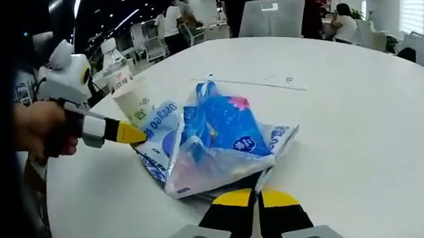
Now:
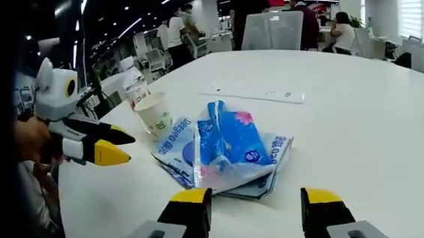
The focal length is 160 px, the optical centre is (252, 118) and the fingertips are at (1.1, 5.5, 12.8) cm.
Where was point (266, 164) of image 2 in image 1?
[262, 154]
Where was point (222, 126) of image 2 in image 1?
[209, 107]
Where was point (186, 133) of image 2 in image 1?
[170, 120]
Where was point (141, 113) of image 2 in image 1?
[119, 101]
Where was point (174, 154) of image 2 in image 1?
[153, 144]
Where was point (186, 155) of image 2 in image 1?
[166, 146]
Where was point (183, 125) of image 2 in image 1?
[167, 110]
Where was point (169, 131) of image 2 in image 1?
[151, 117]
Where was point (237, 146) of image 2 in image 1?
[225, 132]
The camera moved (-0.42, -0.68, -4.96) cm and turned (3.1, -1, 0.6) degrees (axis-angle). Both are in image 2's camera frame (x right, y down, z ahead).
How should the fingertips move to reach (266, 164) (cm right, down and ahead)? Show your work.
In image 1: (262, 154)
Lens distortion: small
With the camera's turn undone = (262, 154) rotated by (-3.1, 1, -0.6) degrees = (265, 163)
Parallax in x = 265 - 266 = -1 px, too small to triangulate
Estimated depth ≈ 18.3 cm
Right of the camera = (x - centre x) · depth / focal length = (266 - 252) · 18.3 / 160 = 1.6 cm
Down from the camera = (y - centre y) · depth / focal length = (164 - 118) · 18.3 / 160 = 5.3 cm
Offset = (right, down, depth) - fingertips = (1.6, 5.3, 18.3) - (1.1, 5.5, 12.8) = (0.5, -0.2, 5.5) cm
Between the fingers? no
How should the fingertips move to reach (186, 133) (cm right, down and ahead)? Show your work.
In image 1: (170, 120)
Lens distortion: too large to triangulate
Estimated depth ≈ 27.6 cm
Right of the camera ≈ -12.2 cm
Down from the camera ≈ 2.7 cm
Offset = (right, down, depth) - fingertips = (-12.2, 2.7, 27.6) - (1.1, 5.5, 12.8) = (-13.3, -2.8, 14.8) cm
Between the fingers? no
